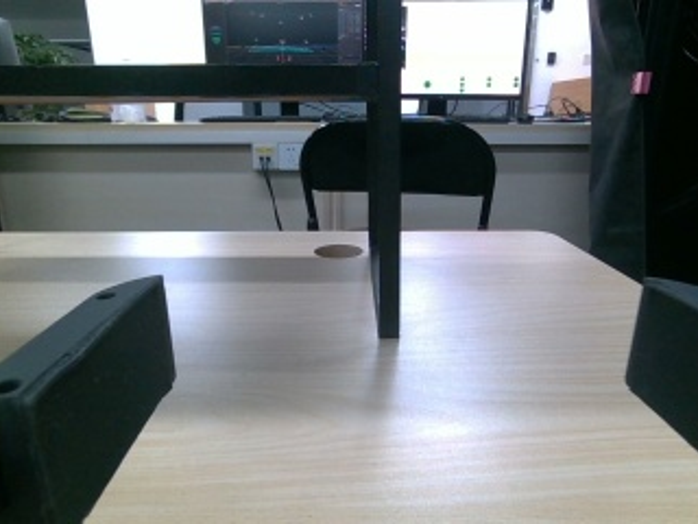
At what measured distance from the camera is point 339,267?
466 millimetres

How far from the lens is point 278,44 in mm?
1751

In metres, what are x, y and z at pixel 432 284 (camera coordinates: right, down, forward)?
(0.075, 0.020, 0.423)

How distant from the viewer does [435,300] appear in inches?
15.22

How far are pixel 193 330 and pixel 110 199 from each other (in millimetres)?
1401

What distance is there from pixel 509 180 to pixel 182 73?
1.382 m

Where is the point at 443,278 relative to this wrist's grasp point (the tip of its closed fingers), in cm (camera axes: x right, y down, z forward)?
(7.7, 0.9, 32.2)

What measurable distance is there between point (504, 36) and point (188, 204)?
4.096 ft

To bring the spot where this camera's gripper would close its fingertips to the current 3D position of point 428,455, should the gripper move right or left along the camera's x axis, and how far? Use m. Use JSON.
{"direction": "right", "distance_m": 0.026}

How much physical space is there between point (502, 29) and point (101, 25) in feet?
11.731

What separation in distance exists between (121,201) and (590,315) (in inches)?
59.97

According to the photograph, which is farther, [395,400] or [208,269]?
[208,269]

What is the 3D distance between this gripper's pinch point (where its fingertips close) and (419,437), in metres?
0.139

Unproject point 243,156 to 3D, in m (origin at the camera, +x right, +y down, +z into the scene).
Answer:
(-0.333, -0.334, 1.501)

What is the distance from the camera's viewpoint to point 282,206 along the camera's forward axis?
5.047 feet

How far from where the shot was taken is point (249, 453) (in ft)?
0.710

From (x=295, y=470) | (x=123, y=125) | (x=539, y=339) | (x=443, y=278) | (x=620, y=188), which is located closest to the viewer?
(x=295, y=470)

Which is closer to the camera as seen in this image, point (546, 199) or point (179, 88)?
point (179, 88)

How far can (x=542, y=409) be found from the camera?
0.804 ft

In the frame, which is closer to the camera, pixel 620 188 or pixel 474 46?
pixel 620 188

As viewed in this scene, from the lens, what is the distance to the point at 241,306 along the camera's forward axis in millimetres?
376

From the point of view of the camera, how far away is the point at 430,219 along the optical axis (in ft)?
4.873

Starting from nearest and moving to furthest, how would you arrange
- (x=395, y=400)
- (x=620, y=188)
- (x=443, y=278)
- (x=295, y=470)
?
(x=295, y=470), (x=395, y=400), (x=443, y=278), (x=620, y=188)

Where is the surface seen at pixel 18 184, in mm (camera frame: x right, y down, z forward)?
(-1067, -251, 1537)

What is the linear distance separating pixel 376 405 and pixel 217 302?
18.7cm

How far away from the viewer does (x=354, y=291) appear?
40.8cm

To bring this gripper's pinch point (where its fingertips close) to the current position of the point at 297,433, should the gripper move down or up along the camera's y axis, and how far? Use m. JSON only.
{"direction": "down", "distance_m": 0.076}
